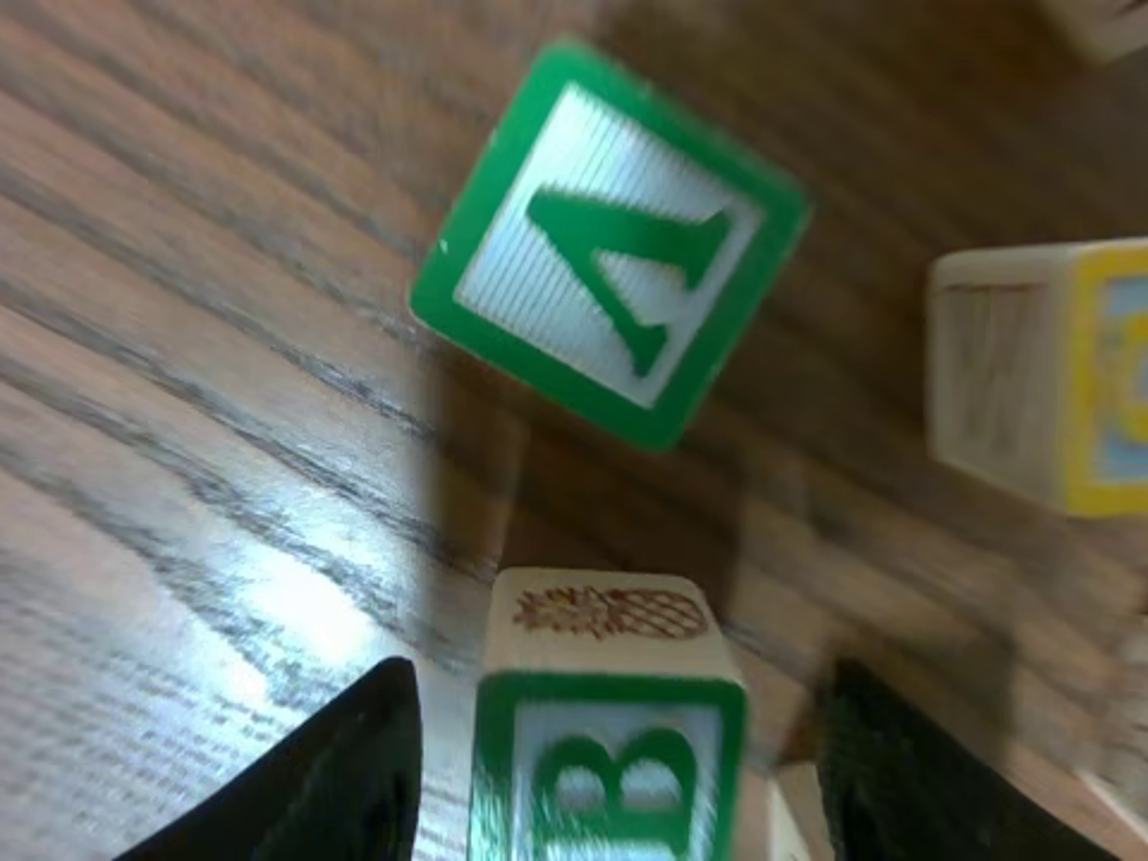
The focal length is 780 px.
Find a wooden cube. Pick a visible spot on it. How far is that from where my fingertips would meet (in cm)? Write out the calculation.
Where the fingertips would meet: at (605, 706), depth: about 9.5 cm
Wooden cube: at (1130, 371), depth: about 8.3 cm
Ahead = object depth - fingertip depth = 8.3 - 9.5 = -1.2 cm
Right of the fingertips: about 5.7 cm
Down from the fingertips: about -4.0 cm
Straight-line distance = sqrt(ahead^2 + right^2 + down^2) = sqrt((-1.2)^2 + 5.7^2 + (-4.0)^2) = 7.1 cm
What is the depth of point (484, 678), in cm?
8.5
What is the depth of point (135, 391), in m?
0.103
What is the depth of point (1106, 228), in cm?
11.0
